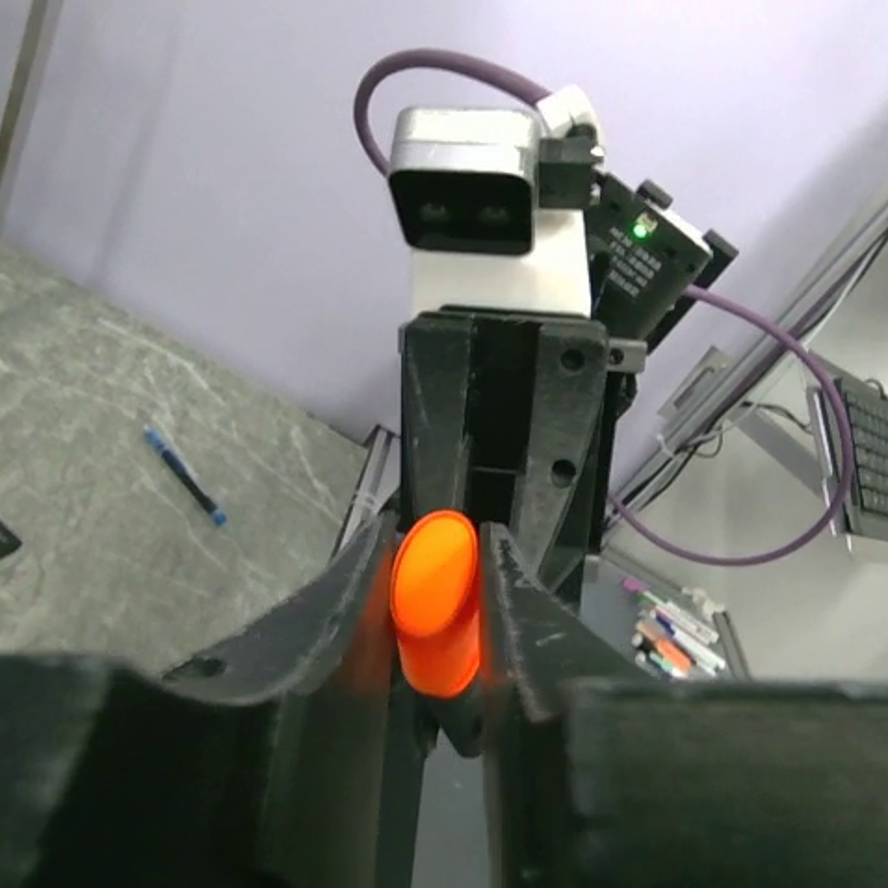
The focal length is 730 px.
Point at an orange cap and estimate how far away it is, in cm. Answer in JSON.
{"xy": [437, 586], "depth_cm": 13.6}
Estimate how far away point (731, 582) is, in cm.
107.6
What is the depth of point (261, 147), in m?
0.732
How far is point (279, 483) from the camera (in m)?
0.706
